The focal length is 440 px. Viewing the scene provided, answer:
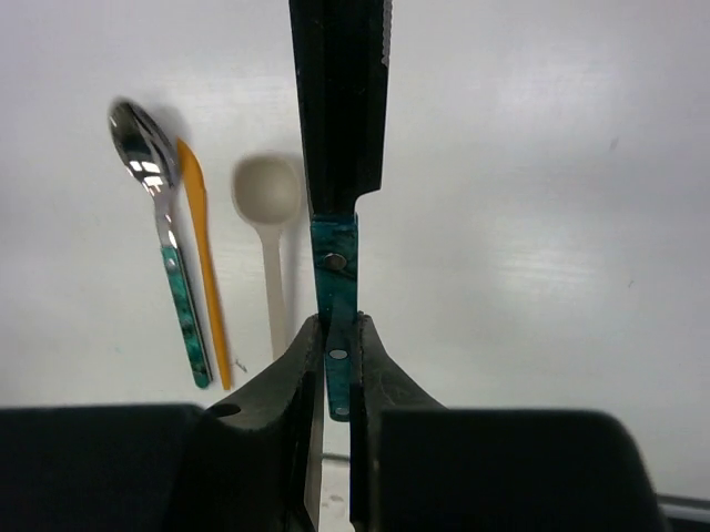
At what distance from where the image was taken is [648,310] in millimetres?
270

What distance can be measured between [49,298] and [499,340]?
1.140 ft

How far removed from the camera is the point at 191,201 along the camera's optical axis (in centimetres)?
30.0

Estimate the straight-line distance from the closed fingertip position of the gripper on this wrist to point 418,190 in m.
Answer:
0.149

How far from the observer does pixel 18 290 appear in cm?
35.1

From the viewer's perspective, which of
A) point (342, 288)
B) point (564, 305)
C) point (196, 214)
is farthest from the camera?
point (196, 214)

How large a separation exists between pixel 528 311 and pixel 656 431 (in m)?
0.122

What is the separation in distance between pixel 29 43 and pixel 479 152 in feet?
1.002

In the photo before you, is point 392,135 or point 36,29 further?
point 36,29

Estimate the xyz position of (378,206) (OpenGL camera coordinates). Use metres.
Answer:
(0.014, 0.040, -0.281)

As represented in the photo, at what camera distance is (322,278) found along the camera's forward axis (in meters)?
0.121

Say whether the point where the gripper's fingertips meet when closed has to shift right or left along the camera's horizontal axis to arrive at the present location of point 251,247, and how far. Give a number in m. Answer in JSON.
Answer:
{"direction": "left", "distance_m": 0.068}

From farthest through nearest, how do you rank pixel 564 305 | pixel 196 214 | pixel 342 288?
pixel 196 214
pixel 564 305
pixel 342 288

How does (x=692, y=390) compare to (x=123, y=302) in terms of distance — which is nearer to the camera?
(x=692, y=390)

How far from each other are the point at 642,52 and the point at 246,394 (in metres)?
0.269

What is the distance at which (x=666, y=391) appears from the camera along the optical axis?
0.928 feet

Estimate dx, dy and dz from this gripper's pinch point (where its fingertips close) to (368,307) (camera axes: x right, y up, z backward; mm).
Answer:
(13, -7, -153)

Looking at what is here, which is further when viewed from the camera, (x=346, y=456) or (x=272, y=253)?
(x=272, y=253)

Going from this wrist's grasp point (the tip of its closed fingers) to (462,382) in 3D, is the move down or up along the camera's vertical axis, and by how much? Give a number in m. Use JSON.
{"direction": "down", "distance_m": 0.060}

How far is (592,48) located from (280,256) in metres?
0.223

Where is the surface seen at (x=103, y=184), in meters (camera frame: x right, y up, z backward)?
(-0.181, 0.061, -0.310)

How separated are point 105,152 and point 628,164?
0.336 m

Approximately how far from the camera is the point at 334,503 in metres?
0.108

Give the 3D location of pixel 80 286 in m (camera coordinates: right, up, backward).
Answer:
(-0.216, -0.013, -0.339)

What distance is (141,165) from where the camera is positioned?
28.1cm

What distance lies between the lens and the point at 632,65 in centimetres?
23.5

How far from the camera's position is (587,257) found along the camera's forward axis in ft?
0.878
